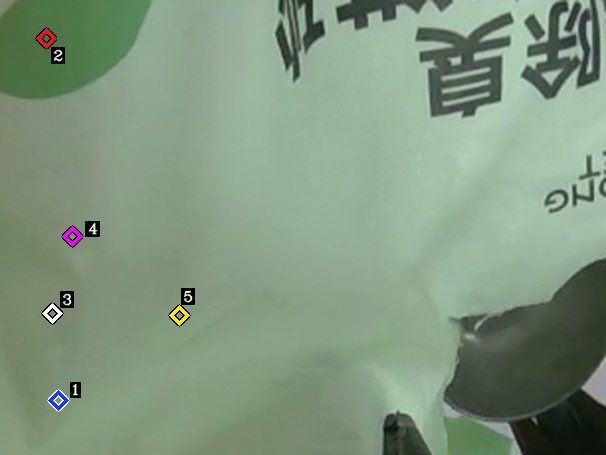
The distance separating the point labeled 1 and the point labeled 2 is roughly 56 mm.
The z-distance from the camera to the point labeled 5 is 131 mm.
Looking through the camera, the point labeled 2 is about 119 mm away.
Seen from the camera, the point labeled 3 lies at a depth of 127 mm.
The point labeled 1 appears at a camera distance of 129 mm.
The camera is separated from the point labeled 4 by 124 mm.
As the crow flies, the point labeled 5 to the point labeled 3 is 20 mm.
